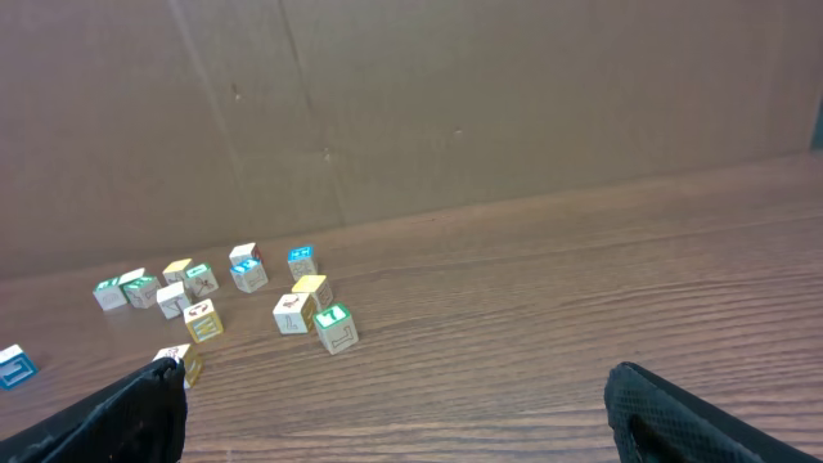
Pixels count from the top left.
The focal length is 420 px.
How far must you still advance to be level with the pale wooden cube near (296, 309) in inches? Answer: 10.7
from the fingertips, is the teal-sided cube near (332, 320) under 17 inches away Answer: yes
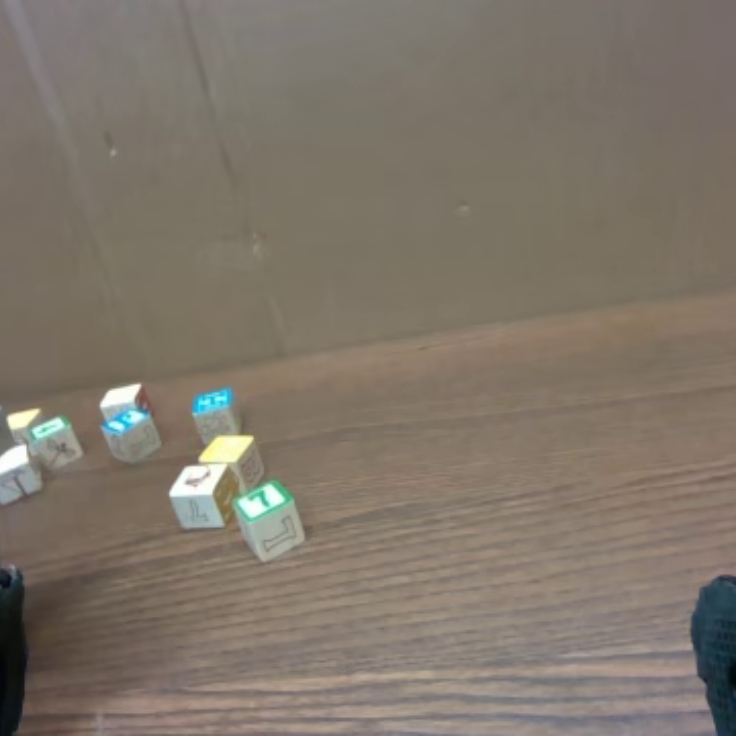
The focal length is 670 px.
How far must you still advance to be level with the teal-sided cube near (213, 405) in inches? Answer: 15.1
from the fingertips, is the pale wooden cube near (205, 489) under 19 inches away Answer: yes
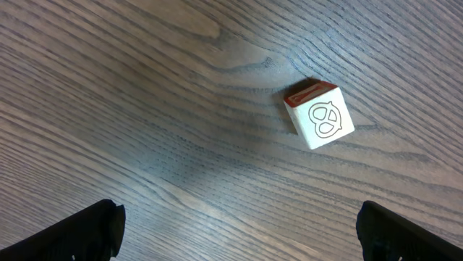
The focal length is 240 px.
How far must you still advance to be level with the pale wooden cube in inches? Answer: 2.4
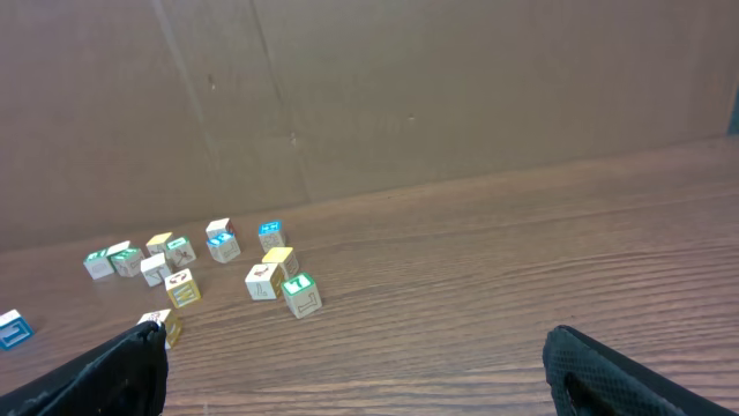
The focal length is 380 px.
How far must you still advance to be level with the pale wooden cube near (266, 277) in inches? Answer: 10.7
